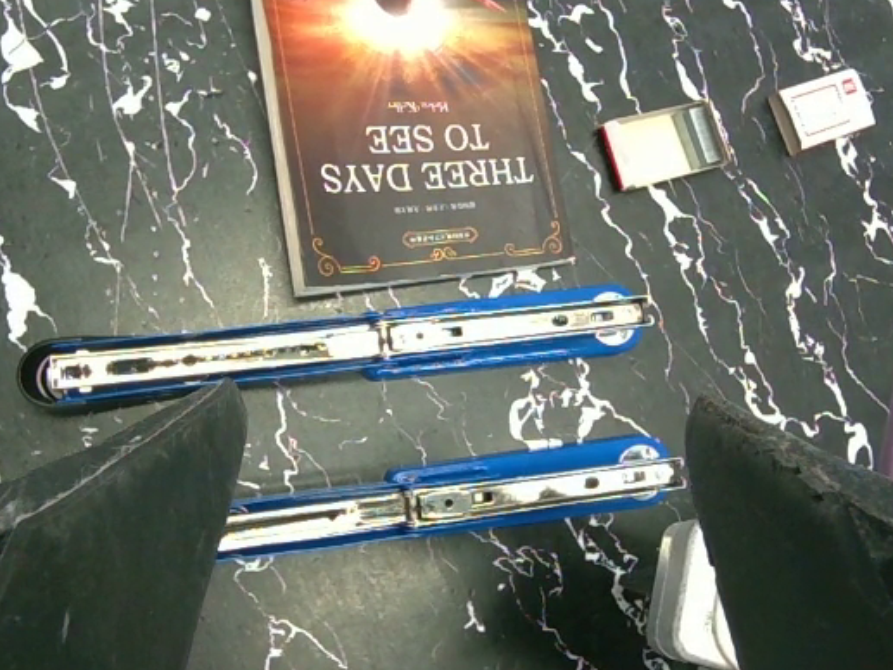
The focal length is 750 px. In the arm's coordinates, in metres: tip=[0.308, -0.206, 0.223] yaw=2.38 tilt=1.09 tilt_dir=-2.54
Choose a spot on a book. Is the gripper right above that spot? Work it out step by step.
Book: pixel (399, 73)
Where the gripper would land: (297, 426)
Error right in the picture ≈ 0.039 m
Error up in the picture ≈ 0.172 m
Picture right, in the arm's axes = (cos(yaw), sin(yaw)) = (cos(2.38), sin(2.38)) = (-0.724, 0.690)
Picture up, in the arm's axes = (-sin(yaw), cos(yaw)) = (-0.690, -0.724)
Move = error right × picture right + error up × picture up = 0.039 × (-0.724, 0.690) + 0.172 × (-0.690, -0.724) = (-0.147, -0.098) m
New position = tip + move = (0.308, -0.206) + (-0.147, -0.098) = (0.161, -0.304) m
Distance to move = √((-0.147)² + (-0.098)²) = 0.177 m
Lined up (within 0.02 m)? 0.177 ≥ 0.02, so no
